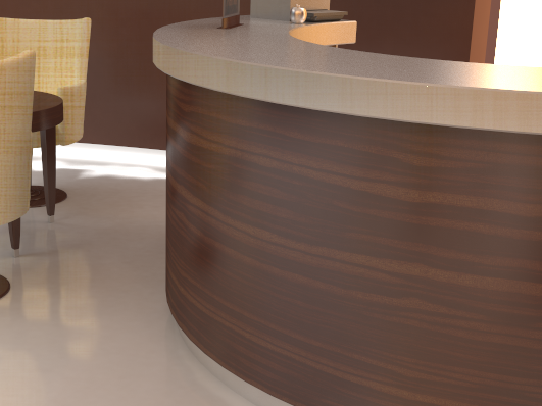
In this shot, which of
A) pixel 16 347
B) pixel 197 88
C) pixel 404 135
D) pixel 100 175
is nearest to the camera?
pixel 404 135

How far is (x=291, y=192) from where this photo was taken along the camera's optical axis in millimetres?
2577

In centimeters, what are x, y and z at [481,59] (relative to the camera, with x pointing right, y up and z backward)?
(116, 79, -512)

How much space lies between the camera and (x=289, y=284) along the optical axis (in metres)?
2.64

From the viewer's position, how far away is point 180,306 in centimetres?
323

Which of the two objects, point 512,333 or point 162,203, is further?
point 162,203

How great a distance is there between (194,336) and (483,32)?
280 centimetres

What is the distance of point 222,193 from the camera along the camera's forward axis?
9.26 ft

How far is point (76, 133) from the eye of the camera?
5.00 metres

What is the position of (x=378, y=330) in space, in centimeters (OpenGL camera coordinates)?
(29, -35, -250)

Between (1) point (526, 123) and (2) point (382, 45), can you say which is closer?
(1) point (526, 123)

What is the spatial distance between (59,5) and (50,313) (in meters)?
3.05

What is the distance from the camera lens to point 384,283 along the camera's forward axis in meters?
2.46

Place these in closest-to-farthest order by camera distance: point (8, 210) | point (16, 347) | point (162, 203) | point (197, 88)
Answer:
point (197, 88) < point (16, 347) < point (8, 210) < point (162, 203)

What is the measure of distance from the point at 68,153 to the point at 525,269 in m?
4.55

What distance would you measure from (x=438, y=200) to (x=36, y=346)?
1.66 m

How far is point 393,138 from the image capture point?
235cm

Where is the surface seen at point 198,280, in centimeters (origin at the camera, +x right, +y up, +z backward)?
(-24, -26, -303)

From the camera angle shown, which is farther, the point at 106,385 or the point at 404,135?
the point at 106,385

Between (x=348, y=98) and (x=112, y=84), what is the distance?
395 centimetres

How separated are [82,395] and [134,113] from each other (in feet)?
11.1

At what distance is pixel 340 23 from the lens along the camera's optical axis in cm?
410

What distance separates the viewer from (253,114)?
8.65 ft
